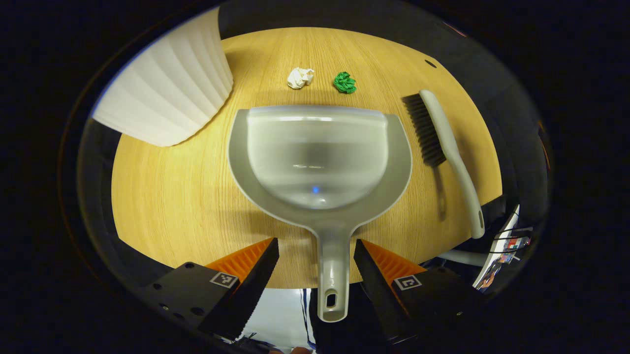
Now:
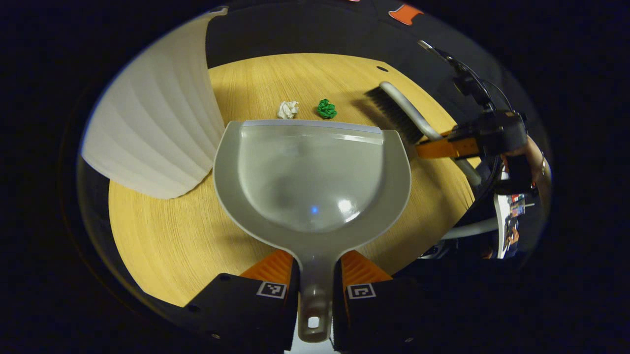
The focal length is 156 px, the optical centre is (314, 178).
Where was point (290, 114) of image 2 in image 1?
[300, 80]
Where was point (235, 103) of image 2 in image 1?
[254, 65]
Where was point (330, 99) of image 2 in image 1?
[354, 75]
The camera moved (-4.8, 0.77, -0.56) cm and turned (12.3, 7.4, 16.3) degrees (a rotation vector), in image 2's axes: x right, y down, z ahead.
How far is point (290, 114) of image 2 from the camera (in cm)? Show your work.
Same point in image 1: (300, 80)
Lens distortion: too large to triangulate
Depth by eye ≈ 20.4 cm
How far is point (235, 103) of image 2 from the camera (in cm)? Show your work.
Same point in image 1: (254, 65)
Lens distortion: too large to triangulate
Depth by eye ≈ 23.6 cm
